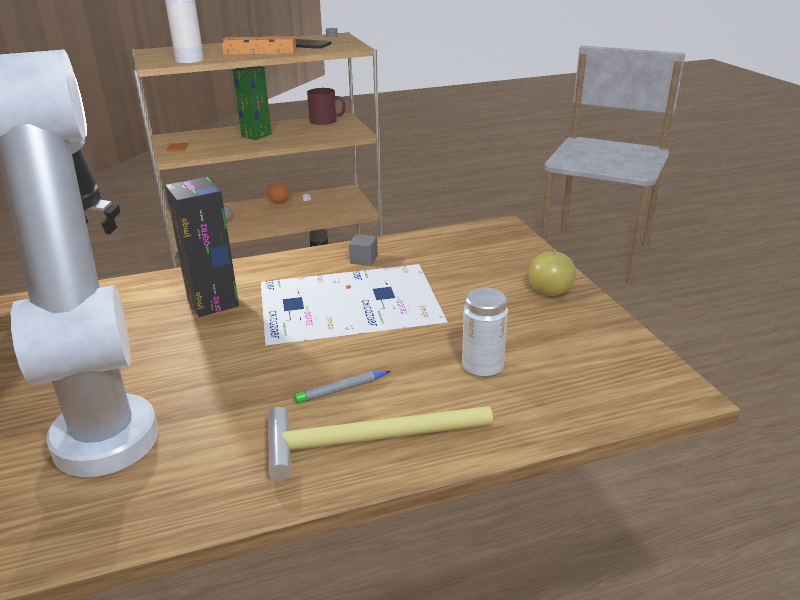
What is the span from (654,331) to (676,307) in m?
0.217

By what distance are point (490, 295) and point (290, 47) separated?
4.212 ft

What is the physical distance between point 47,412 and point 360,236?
620 mm

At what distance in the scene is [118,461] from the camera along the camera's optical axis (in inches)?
34.38

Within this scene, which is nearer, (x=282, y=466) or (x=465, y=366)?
(x=282, y=466)

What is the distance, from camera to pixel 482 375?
103.0 cm

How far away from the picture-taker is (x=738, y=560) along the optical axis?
175.7cm

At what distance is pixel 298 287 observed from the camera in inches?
50.15

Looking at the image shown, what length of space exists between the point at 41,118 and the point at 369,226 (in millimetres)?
2724

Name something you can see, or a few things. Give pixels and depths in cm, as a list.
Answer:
- marker (338,386): 100.5 cm
- hammer (359,432): 90.7 cm

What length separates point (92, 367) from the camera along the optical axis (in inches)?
32.31

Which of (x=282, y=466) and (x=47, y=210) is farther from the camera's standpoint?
(x=282, y=466)

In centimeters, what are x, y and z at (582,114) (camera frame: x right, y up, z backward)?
(129.8, 132.0, -503.7)

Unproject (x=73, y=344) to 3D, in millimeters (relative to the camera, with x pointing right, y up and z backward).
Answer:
(-367, -50, -797)

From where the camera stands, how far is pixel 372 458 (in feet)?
2.939

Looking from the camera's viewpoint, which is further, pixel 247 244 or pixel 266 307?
pixel 247 244

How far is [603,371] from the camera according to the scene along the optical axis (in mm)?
1044

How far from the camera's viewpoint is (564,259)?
120.0 cm
